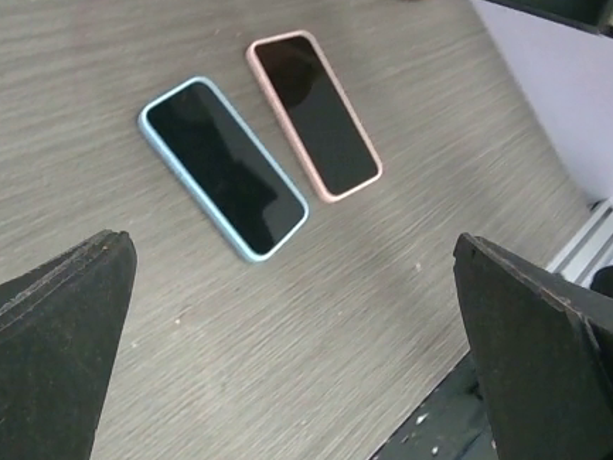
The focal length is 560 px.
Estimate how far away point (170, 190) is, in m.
0.423
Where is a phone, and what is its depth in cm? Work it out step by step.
Position in the image: (193, 125)
Opposite edges: (166, 93), (285, 241)
Span in pixels = √((285 - 166)² + (241 - 93)²) = 190 px
Physical span ≈ 15.2 cm
Depth = focal length × physical span / span in pixels = 560 × 15.2 / 190 = 44.8 cm
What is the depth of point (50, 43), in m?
0.410
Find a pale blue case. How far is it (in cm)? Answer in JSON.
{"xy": [249, 255], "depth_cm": 43.5}
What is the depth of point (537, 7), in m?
0.294
